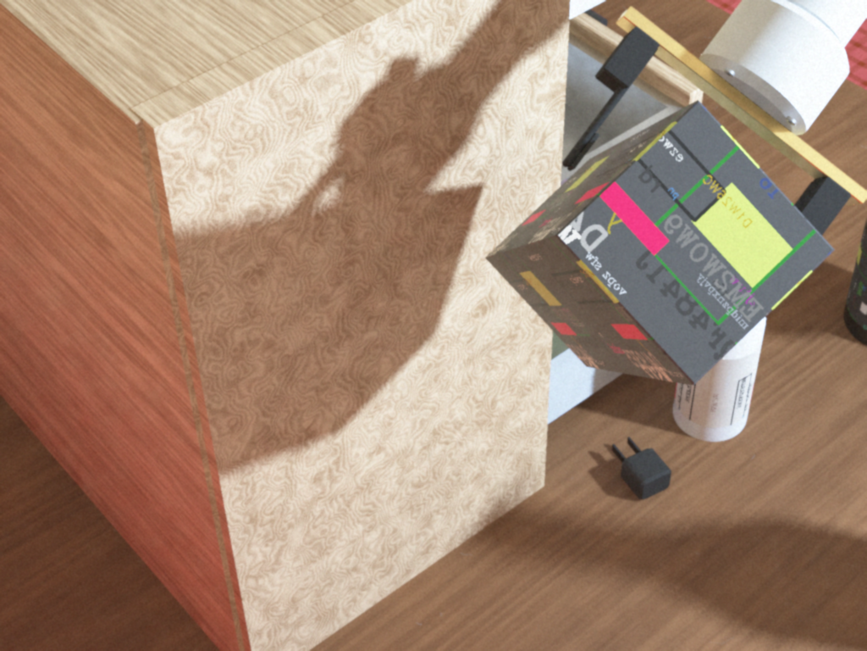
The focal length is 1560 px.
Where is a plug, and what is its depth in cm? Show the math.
Location: (643, 470)
Edge pixels: (623, 479), (656, 453)
Size in pixels = sqrt((656 - 623)^2 + (479 - 453)^2) = 42 px
Physical size ≈ 2.9 cm
Depth = focal length * physical size / size in pixels = 1560 * 2.9 / 42 = 107.7 cm
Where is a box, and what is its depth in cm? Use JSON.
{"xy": [661, 251], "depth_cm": 57.8}
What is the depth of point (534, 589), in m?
1.01
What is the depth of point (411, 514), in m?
0.97
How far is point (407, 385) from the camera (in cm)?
88.6
